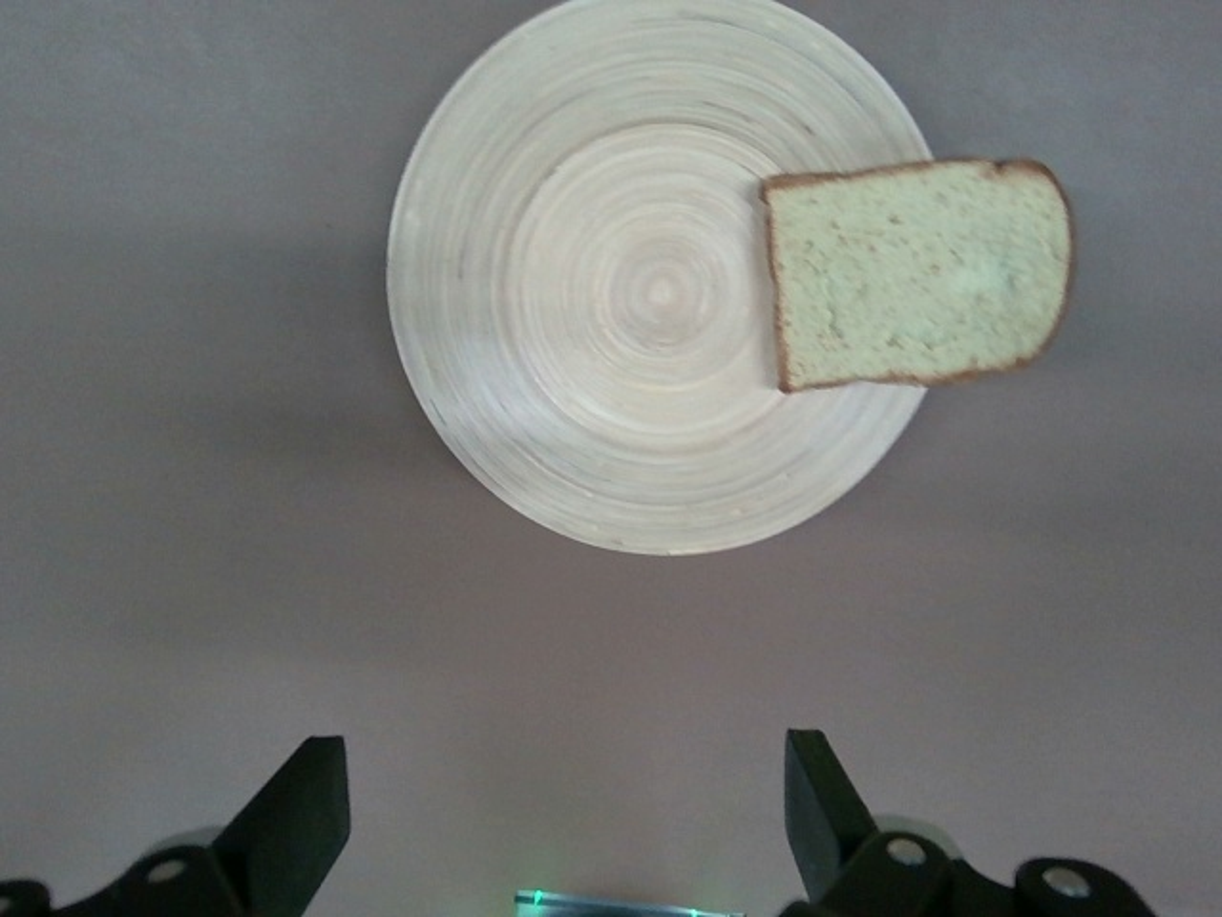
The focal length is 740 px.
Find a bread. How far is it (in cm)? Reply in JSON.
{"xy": [923, 272], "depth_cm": 36.8}
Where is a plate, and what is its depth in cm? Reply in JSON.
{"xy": [579, 285], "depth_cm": 42.8}
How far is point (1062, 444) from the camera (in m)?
0.456
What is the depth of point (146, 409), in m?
0.474
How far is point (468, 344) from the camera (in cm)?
42.9
